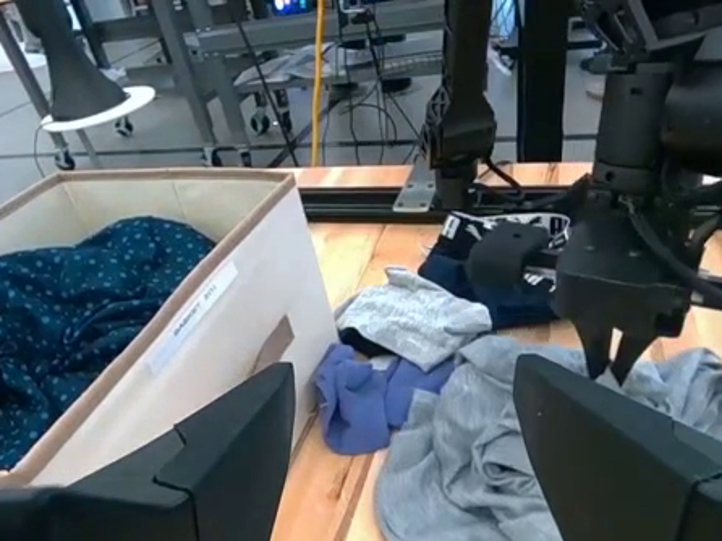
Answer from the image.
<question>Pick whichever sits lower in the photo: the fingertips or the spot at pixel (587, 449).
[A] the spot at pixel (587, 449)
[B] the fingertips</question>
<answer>[A] the spot at pixel (587, 449)</answer>
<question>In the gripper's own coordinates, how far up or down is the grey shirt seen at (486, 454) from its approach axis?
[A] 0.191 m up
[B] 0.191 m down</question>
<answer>[B] 0.191 m down</answer>
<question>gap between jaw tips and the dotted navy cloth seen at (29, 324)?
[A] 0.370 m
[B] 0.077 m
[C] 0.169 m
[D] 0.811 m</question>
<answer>[A] 0.370 m</answer>
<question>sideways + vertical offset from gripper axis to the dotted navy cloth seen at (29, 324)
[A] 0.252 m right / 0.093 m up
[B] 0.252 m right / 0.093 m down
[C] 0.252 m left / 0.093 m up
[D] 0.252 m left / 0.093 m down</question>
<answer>[D] 0.252 m left / 0.093 m down</answer>
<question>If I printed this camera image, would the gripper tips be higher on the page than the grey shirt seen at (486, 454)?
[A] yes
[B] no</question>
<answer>[A] yes</answer>
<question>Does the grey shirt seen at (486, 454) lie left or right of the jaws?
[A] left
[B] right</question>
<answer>[B] right</answer>
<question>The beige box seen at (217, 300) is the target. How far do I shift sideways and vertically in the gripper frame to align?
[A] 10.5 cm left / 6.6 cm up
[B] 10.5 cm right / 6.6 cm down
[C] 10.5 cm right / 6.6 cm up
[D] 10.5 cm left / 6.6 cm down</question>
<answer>[D] 10.5 cm left / 6.6 cm down</answer>
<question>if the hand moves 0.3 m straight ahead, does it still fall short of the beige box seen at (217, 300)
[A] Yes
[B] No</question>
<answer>[B] No</answer>
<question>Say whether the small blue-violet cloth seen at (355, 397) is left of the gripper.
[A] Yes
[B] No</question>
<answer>[A] Yes</answer>
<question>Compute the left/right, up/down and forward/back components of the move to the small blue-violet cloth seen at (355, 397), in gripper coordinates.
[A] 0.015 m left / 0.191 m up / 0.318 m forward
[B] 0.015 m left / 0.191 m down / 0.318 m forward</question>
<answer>[B] 0.015 m left / 0.191 m down / 0.318 m forward</answer>
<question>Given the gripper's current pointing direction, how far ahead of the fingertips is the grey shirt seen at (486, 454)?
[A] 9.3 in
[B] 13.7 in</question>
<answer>[A] 9.3 in</answer>
